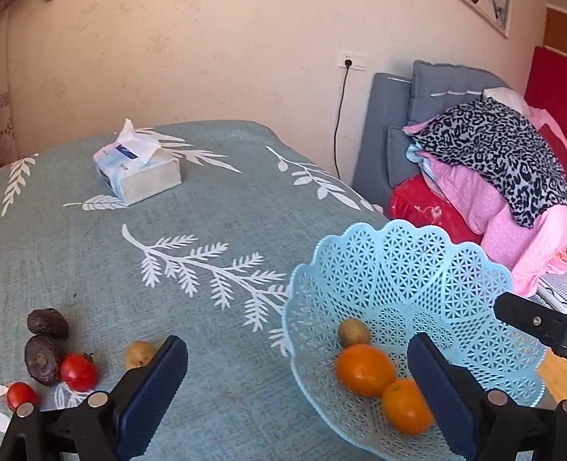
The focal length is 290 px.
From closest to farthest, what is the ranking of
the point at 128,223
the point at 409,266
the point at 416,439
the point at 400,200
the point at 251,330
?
the point at 416,439 < the point at 251,330 < the point at 409,266 < the point at 128,223 < the point at 400,200

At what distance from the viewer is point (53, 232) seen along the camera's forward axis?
29.1 centimetres

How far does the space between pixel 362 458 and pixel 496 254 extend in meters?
1.19

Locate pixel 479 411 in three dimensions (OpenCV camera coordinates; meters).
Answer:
(0.053, 0.048, 0.055)

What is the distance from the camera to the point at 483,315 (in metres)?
0.22

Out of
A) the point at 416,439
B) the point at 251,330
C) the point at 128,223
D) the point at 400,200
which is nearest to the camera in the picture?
the point at 416,439

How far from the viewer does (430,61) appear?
4.972 ft

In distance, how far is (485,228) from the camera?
41.17 inches

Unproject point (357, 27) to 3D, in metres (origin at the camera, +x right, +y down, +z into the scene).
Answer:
(0.354, -1.041, 1.199)

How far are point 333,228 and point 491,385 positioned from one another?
0.793 ft

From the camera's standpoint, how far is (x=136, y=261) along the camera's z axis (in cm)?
27.6

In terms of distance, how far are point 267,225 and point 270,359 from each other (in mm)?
174

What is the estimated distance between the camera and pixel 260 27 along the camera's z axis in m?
1.03

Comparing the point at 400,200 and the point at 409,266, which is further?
the point at 400,200

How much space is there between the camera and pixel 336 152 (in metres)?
1.60

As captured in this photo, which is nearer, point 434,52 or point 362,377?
point 362,377

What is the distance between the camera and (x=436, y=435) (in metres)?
0.14

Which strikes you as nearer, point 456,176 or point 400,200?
point 456,176

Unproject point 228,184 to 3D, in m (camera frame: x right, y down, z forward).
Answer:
(-0.079, -0.067, 0.415)

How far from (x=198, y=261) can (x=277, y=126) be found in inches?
46.52

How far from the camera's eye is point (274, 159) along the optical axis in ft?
1.64

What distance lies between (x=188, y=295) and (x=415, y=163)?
145.0cm

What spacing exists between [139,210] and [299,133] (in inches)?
47.16
